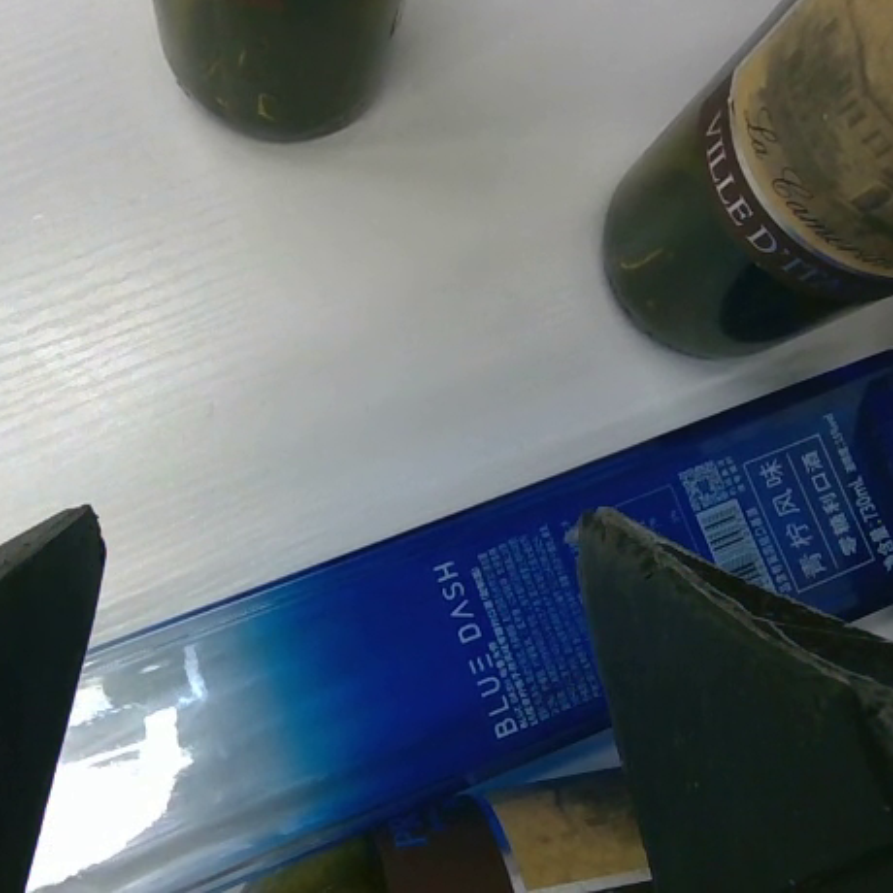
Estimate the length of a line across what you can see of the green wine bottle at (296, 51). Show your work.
Actual span ~ 6.5 cm
Edge pixels: (165, 51), (387, 51)
Apparent span = 387 - 165 = 222 px
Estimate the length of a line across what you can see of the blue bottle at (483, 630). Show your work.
Actual span ~ 5.8 cm
Edge pixels: (442, 520), (532, 758)
Apparent span = sqrt((532 - 442)**2 + (758 - 520)**2) = 254 px
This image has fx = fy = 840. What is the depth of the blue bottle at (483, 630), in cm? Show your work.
Distance from the camera = focal length * actual span / apparent span = 840 * 5.8 / 254 = 19.2 cm
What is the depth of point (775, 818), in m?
0.082
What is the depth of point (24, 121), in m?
0.267
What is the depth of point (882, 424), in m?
0.212
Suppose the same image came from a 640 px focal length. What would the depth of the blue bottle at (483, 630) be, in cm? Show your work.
Distance from the camera = focal length * actual span / apparent span = 640 * 5.8 / 254 = 14.6 cm
